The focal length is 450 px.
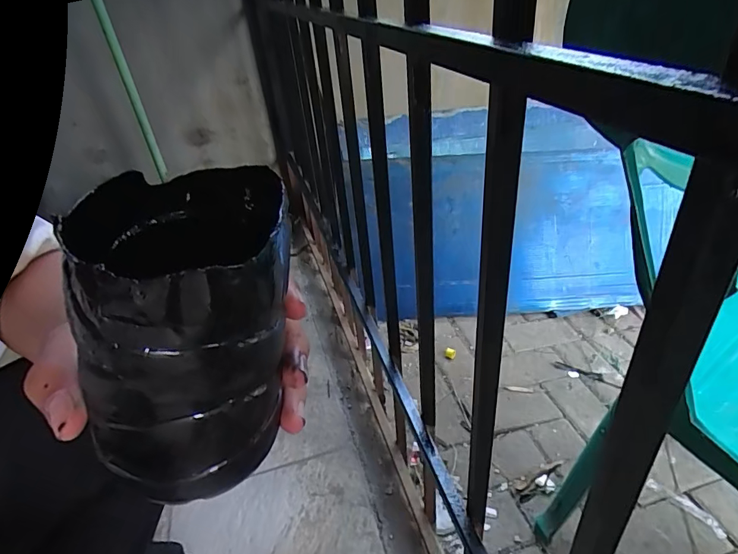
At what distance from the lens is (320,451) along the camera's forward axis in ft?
2.46

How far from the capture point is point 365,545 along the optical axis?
2.041 feet

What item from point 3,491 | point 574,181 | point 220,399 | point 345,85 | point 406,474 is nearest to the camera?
point 220,399

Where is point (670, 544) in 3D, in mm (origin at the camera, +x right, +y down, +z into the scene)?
(519, 460, 769)

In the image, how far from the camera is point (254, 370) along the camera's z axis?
6.89 inches

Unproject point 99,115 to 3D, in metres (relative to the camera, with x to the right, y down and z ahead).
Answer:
(-0.663, -0.399, 1.099)

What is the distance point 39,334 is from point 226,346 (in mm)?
258

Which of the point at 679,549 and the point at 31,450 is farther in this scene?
the point at 679,549

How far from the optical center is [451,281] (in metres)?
1.24

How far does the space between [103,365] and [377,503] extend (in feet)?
2.02

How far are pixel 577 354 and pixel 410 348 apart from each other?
425 mm

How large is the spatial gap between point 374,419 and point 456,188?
2.197 ft

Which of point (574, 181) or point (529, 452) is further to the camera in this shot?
point (574, 181)

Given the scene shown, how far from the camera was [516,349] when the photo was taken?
116.7 centimetres

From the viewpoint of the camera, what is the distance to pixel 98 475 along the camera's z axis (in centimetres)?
35.7

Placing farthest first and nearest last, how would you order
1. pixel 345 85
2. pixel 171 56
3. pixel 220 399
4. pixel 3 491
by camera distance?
pixel 171 56, pixel 345 85, pixel 3 491, pixel 220 399

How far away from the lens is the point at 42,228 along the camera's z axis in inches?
16.06

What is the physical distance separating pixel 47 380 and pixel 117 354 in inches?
2.58

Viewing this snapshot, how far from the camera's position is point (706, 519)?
800 millimetres

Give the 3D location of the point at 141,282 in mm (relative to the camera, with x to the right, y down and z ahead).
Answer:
(-68, 1, 132)

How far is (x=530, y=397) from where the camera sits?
3.402 ft

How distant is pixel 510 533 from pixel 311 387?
0.44 m

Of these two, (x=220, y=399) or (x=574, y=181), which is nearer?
(x=220, y=399)
